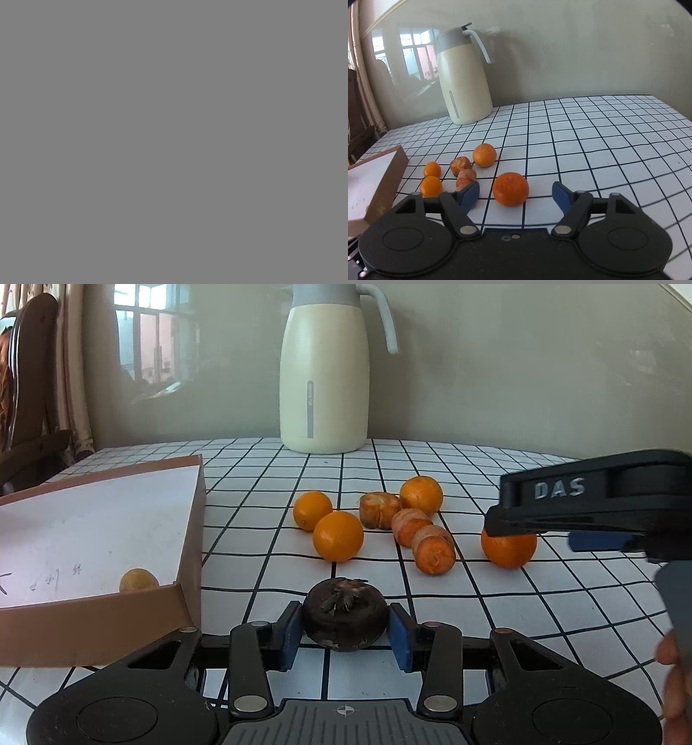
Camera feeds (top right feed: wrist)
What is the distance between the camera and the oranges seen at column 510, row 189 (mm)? Approximately 170mm
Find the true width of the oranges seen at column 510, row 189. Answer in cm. Approximately 4.2cm
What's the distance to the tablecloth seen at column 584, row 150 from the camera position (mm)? Approximately 245mm
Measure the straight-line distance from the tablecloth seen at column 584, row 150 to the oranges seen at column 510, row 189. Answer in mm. Approximately 144mm
